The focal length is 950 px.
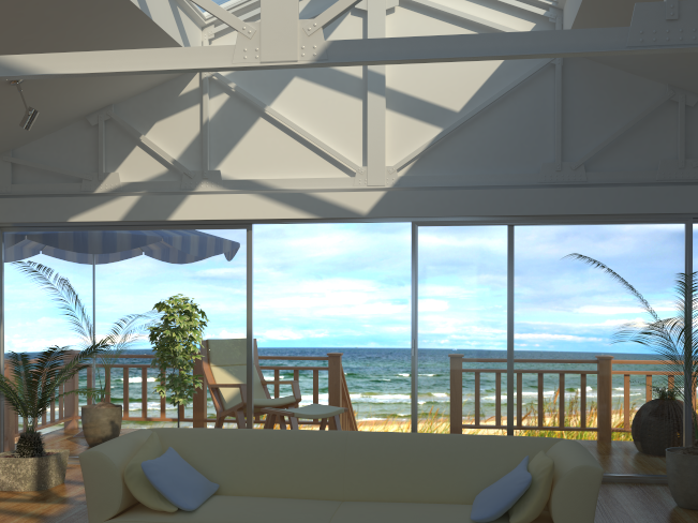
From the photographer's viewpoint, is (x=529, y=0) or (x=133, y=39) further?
(x=529, y=0)

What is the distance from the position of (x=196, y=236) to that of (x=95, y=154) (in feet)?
3.57

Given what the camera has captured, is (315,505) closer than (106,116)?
Yes

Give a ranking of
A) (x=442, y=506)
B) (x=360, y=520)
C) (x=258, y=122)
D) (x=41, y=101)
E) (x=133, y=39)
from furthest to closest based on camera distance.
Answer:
(x=258, y=122), (x=41, y=101), (x=133, y=39), (x=442, y=506), (x=360, y=520)

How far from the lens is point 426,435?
505 cm

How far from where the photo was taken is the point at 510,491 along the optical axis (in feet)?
14.0

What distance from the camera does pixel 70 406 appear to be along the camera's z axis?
7759 millimetres

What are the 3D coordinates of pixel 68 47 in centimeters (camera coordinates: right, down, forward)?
(-187, -142, 631)

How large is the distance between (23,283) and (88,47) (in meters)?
2.35

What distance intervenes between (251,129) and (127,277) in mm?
1581

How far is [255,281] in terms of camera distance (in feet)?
45.8

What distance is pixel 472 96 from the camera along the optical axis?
7437mm

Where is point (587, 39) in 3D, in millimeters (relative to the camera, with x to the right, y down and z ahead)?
(826, -772, 3399)

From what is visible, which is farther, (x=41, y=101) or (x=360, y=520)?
(x=41, y=101)

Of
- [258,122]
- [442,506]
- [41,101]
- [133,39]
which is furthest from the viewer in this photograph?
[258,122]

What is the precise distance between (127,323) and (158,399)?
677mm

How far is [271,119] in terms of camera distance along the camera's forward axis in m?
7.62

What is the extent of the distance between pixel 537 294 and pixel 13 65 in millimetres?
4657

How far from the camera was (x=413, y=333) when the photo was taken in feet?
24.2

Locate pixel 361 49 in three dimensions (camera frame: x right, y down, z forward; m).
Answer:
(0.04, -0.77, 3.49)

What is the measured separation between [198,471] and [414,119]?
3.57 m

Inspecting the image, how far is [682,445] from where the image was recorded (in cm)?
713

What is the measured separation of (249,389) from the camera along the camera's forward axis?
756 cm
